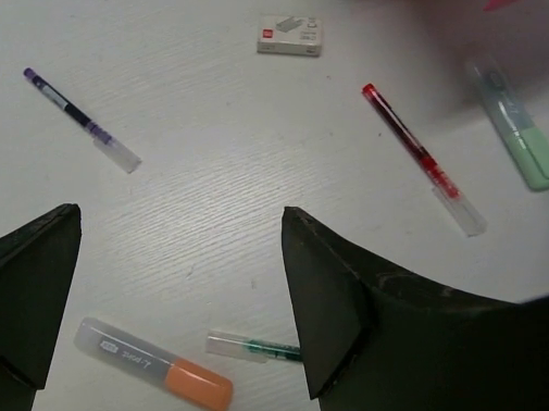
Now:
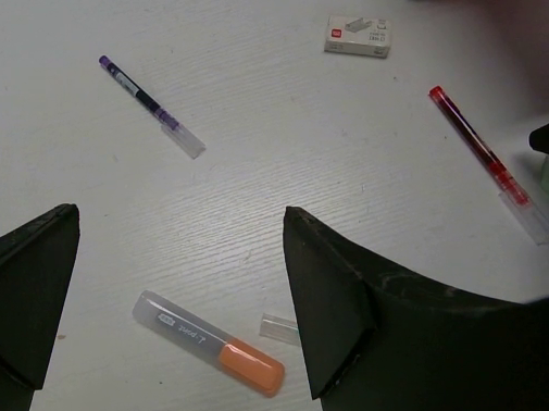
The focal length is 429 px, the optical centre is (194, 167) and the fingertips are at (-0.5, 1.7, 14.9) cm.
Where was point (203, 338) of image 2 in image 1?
[148, 362]
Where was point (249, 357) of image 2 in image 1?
[196, 376]
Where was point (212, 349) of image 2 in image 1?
[158, 373]
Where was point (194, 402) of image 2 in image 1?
out of view
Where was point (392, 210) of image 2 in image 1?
[332, 212]
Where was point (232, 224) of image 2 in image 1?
[172, 239]
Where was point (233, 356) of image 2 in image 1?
[180, 377]
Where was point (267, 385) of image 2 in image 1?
[217, 403]
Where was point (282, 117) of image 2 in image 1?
[218, 124]
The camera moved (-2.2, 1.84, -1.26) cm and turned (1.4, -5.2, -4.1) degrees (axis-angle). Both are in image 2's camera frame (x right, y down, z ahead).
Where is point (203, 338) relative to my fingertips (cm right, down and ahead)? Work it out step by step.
Match in image 1: (148, 362)
Lens distortion: small
With the camera's turn undone = (148, 362) rotated by (-1.4, 5.2, 4.1) degrees = (173, 371)
Disparity in y = 371 - 338 = 33 px
Pixels from centre = 371 - 167 = 204 px
Depth = (focal length * move down - pixels from centre * move ahead) / disparity = (429 * 1.84 - 204 * (-1.26)) / 33 = (789.36 - (-257.04)) / 33 = 1046.4 / 33 = 31.7 cm
Right of the camera = (x - centre x) * depth / focal length = (203 - 194) * 31.7 / 429 = 0.7 cm
Down from the camera = (y - centre y) * depth / focal length = (338 - 167) * 31.7 / 429 = 12.6 cm
From the fingertips = (right, down, depth) - fingertips = (0.7, 12.6, 31.7) - (-0.5, 1.7, 14.9) = (1.2, 10.9, 16.8) cm
Between the fingers? no
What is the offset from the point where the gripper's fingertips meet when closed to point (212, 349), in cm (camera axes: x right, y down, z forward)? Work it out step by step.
Match in image 1: (158, 373)
Lens distortion: small
With the camera's turn undone = (158, 373) rotated by (-1.4, 5.2, 4.1) degrees = (182, 383)
Disparity in y = 383 - 349 = 34 px
Pixels from centre = 383 - 167 = 216 px
Depth = (focal length * move down - pixels from centre * move ahead) / disparity = (429 * 1.84 - 216 * (-1.26)) / 34 = (789.36 - (-272.16)) / 34 = 1061.52 / 34 = 31.2 cm
Right of the camera ~ 1.4 cm
Down from the camera ~ 13.4 cm
From the fingertips = (right, down, depth) - fingertips = (1.4, 13.4, 31.2) - (-0.5, 1.7, 14.9) = (1.9, 11.7, 16.3) cm
Between the fingers? no
